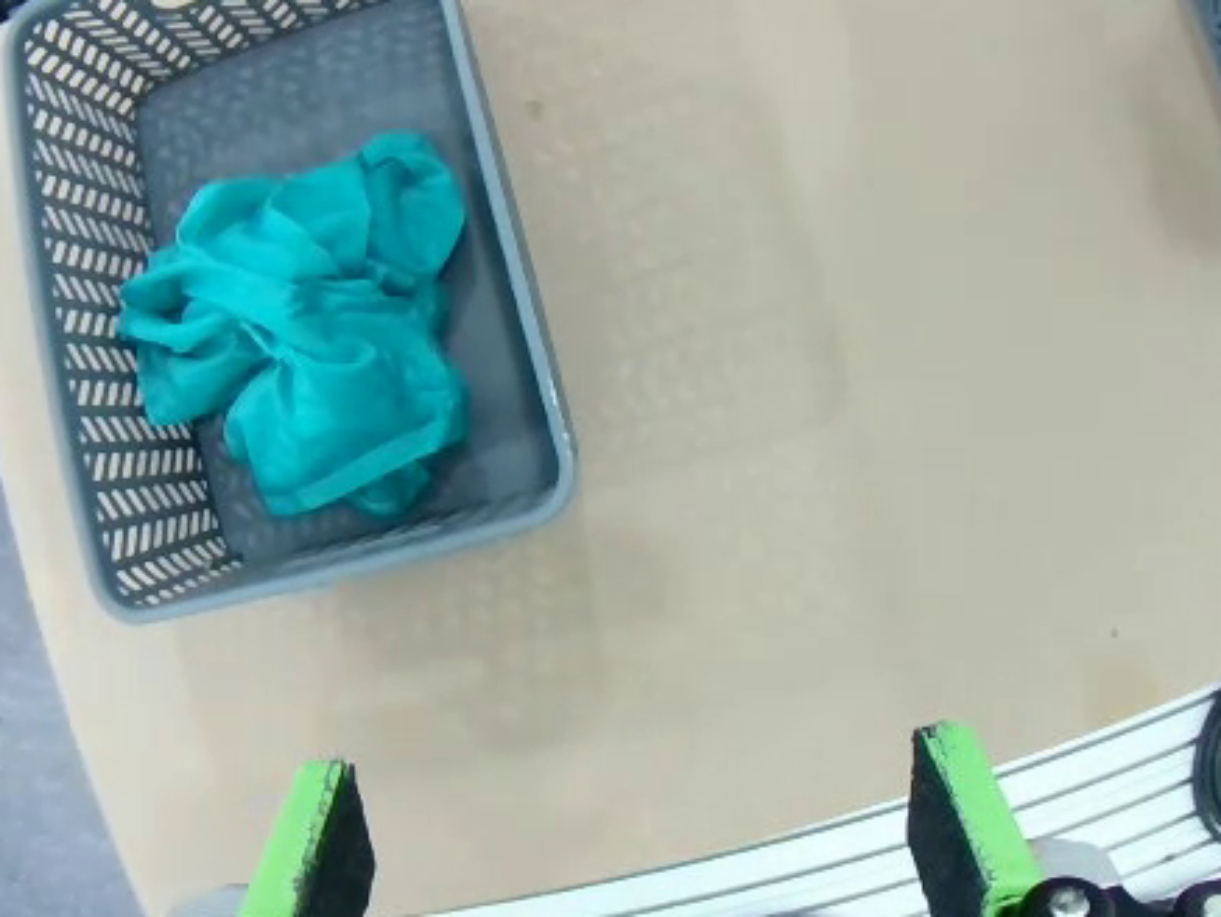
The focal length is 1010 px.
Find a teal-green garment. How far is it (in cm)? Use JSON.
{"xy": [291, 308], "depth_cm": 39.9}
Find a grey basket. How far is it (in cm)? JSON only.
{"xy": [291, 32], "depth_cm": 52.1}
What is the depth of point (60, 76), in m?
0.448
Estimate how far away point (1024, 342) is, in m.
0.500
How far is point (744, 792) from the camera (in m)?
0.515
